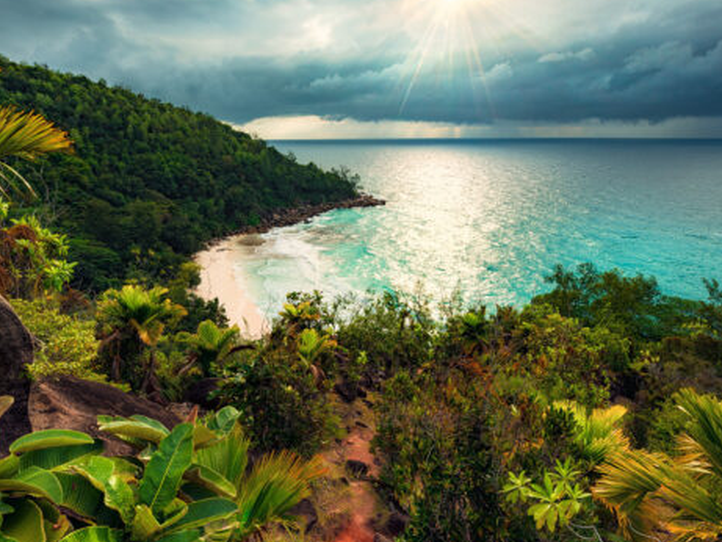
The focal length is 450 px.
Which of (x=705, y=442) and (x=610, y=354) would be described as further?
(x=610, y=354)

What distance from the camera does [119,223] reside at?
34.4 m

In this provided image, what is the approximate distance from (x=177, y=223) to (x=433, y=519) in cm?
3939

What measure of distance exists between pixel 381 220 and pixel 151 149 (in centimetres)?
2913

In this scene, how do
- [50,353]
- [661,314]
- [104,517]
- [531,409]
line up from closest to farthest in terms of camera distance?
1. [104,517]
2. [531,409]
3. [50,353]
4. [661,314]

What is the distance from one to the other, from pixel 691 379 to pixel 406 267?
27907 mm

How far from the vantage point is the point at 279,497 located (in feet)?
8.54

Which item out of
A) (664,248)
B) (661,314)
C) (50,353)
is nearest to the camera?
(50,353)

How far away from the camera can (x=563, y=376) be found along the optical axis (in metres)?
7.59

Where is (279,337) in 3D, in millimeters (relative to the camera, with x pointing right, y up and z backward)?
(-1239, -988, -6769)

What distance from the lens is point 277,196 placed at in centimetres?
6040

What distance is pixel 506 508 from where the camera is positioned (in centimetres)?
343

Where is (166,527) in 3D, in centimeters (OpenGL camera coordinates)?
(-73, -96, -171)

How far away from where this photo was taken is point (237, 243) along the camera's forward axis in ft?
140

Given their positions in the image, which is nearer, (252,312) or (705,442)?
(705,442)

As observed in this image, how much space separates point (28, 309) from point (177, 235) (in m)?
34.5

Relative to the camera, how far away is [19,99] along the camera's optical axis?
43.5 metres

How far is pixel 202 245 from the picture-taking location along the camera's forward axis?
40.3 metres

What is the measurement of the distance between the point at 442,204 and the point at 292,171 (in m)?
27.4

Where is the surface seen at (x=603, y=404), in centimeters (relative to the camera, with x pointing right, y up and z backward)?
(410, -225, -783)

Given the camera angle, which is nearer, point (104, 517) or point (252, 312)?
point (104, 517)

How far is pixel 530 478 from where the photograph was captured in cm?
340

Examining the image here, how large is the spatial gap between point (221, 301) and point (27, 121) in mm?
23565
